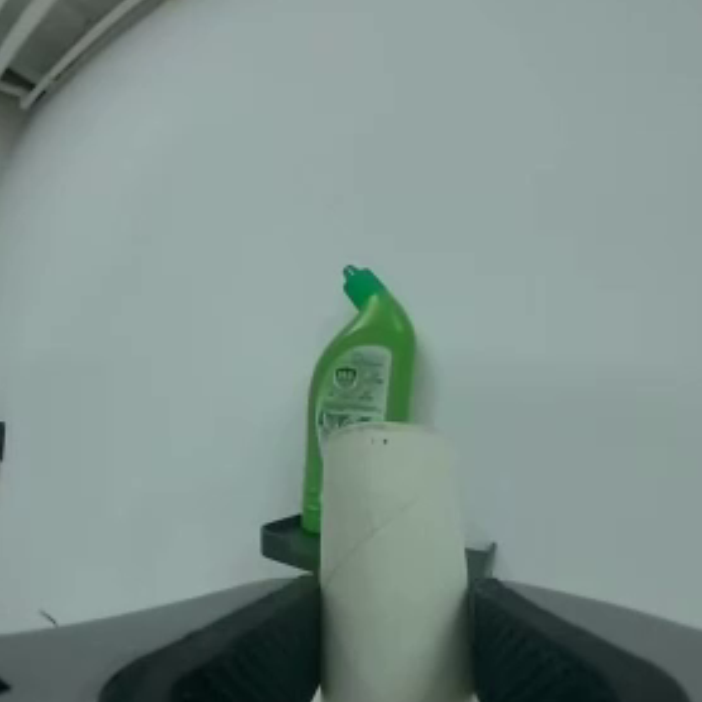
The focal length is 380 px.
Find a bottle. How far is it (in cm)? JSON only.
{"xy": [362, 377], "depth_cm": 31.0}
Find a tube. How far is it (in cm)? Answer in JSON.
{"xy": [395, 582], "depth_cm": 9.5}
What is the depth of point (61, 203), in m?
0.735
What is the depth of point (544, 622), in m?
0.077
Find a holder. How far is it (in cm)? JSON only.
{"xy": [291, 541], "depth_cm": 26.7}
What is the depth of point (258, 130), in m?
0.470
